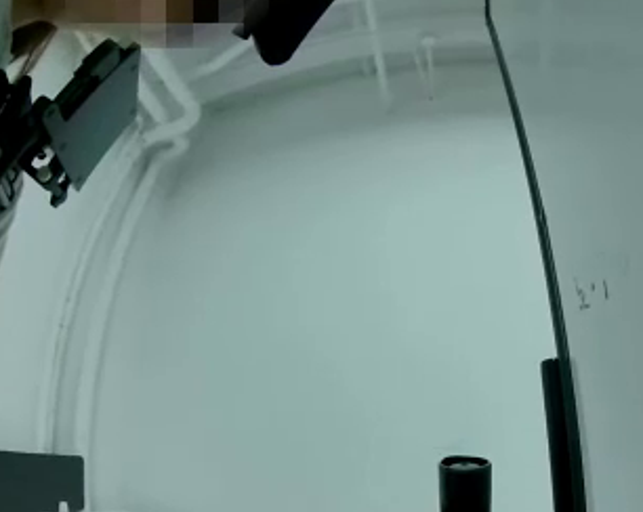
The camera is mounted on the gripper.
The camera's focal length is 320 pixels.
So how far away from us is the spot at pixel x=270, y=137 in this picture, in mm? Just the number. 2309
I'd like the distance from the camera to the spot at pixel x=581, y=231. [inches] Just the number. 5.8
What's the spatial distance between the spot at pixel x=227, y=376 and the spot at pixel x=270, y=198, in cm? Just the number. 99.1
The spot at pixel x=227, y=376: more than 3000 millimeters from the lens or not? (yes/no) No
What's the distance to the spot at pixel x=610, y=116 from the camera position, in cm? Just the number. 11.1
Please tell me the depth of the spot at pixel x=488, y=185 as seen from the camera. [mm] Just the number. 1463
